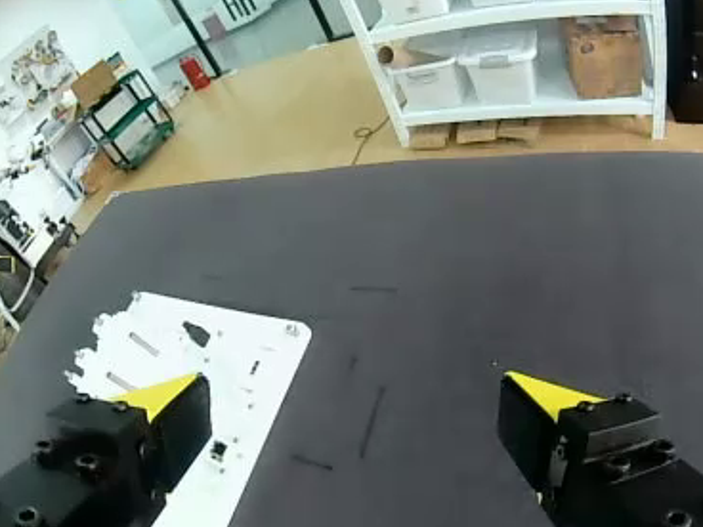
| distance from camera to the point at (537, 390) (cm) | 9 |
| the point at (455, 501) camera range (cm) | 23 |
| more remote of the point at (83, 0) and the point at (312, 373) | point at (83, 0) |
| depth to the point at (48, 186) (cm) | 296 |
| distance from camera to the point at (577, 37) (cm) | 102 |
